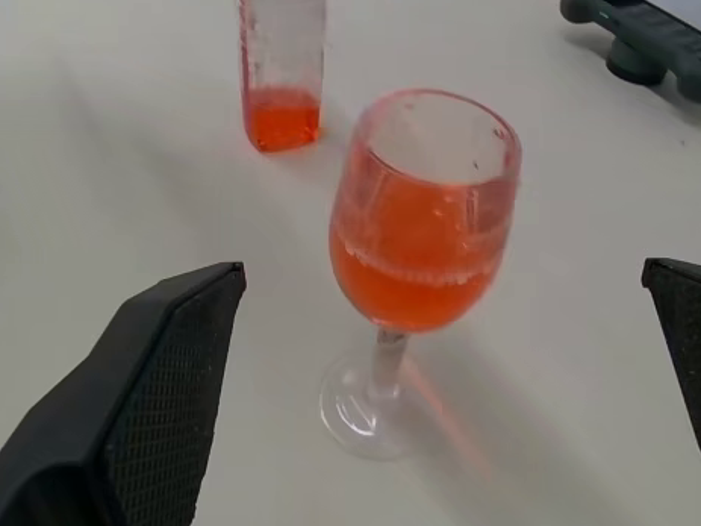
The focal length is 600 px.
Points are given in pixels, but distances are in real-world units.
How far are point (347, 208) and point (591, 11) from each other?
1.741ft

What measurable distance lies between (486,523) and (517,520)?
0.015 metres

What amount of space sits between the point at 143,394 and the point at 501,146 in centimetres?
17.6

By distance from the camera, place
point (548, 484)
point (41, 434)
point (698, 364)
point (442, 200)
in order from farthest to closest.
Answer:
1. point (548, 484)
2. point (442, 200)
3. point (698, 364)
4. point (41, 434)

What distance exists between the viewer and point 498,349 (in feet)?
1.152

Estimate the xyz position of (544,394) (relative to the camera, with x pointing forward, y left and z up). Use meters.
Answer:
(0.332, -0.109, -0.074)

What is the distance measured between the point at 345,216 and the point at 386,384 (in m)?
0.132

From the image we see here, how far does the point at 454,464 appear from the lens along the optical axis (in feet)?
0.987

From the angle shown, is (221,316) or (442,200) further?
(442,200)

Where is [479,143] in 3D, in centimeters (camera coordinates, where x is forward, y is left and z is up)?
(22.1, -4.9, 4.6)

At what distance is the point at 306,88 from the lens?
1.415ft

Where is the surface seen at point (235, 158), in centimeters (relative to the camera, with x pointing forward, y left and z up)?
(45.3, 8.7, 8.0)

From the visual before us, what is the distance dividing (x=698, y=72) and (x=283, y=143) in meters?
0.387

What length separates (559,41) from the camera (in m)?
0.648

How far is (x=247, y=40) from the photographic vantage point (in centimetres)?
39.3

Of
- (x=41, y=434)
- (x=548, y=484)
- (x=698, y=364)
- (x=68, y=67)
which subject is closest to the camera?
(x=41, y=434)

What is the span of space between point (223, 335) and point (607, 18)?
2.090 ft

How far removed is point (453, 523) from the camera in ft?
0.922

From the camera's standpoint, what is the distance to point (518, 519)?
0.285 metres

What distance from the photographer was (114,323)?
76mm

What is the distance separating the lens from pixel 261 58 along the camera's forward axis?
1.314ft

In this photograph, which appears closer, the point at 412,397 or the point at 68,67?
the point at 412,397

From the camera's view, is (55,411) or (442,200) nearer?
(55,411)
